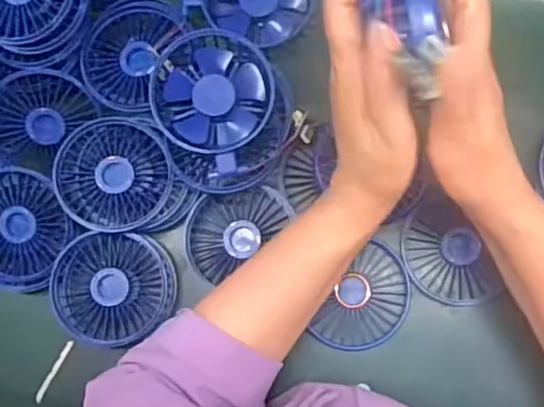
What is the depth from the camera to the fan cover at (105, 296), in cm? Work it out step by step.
Opposite edges: (49, 289), (177, 289)
True span across the view ≈ 10.1 cm
Span in the image = 177 - 49 = 128 px
Focal length ≈ 620 px
Distance from the camera = focal length · true span / span in the image = 620 · 10.1 / 128 = 48.9 cm
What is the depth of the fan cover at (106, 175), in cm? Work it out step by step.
Opposite edges: (52, 177), (174, 177)
True span across the view ≈ 9.5 cm
Span in the image = 174 - 52 = 122 px
Distance from the camera = focal length · true span / span in the image = 620 · 9.5 / 122 = 48.3 cm
